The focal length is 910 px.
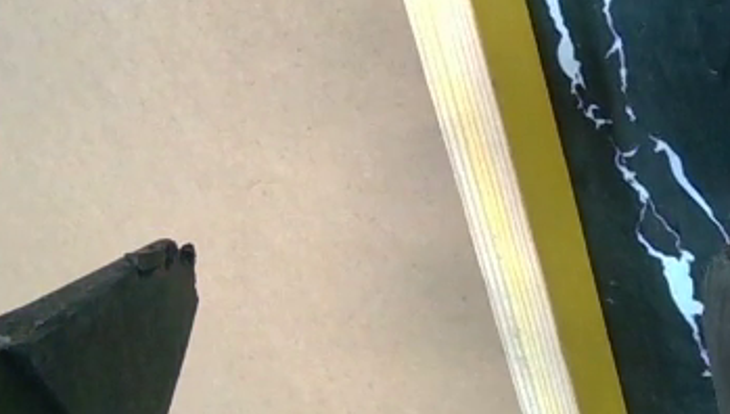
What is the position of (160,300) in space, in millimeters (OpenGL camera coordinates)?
(-29, -13, -140)

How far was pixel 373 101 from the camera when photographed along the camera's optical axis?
19.8cm

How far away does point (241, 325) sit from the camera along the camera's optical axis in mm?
260

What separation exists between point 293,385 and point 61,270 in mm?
96

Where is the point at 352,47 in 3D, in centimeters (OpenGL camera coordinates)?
(-0.2, 3.4, -19.5)

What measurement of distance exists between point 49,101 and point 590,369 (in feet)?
0.557

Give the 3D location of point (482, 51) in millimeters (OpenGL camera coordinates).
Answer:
(22, 29, -165)

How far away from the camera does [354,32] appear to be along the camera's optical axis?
7.59 inches

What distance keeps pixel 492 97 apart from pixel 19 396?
0.321 ft

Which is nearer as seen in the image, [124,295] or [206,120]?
[124,295]

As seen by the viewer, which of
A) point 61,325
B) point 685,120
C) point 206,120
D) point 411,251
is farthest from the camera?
point 206,120

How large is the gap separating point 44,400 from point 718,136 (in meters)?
0.123

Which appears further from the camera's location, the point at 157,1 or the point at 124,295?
the point at 157,1

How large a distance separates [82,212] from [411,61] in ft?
0.450

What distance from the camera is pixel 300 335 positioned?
0.807 ft

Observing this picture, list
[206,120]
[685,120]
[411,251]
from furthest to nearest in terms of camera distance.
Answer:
[206,120] → [411,251] → [685,120]

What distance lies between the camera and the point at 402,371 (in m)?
0.228

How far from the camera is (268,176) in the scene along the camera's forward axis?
228mm

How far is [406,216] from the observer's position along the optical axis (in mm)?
206

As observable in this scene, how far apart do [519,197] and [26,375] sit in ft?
0.324

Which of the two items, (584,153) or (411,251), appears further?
(411,251)

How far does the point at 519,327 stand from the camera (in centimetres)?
18.5

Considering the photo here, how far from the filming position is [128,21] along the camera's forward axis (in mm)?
234
